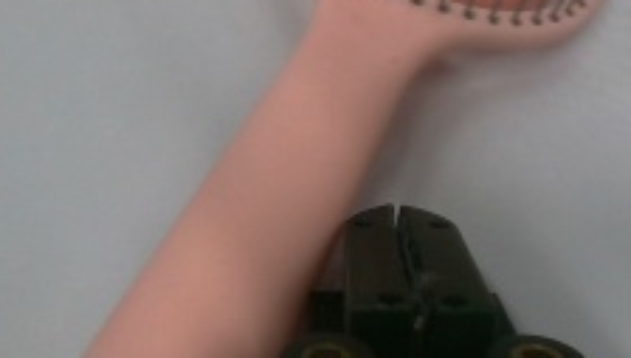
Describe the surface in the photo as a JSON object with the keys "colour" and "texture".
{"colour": "light grey", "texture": "smooth and plain"}
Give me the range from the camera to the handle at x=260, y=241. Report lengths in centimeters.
8.1 centimetres.
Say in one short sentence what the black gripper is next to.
The gripper is next to the pink handle of what looks like a hairbrush.
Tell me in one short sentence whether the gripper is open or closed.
The gripper is closed, or very nearly so, with only a thin gap between its jaws.
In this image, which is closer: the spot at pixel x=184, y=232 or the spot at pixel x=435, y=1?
Closer: the spot at pixel x=184, y=232
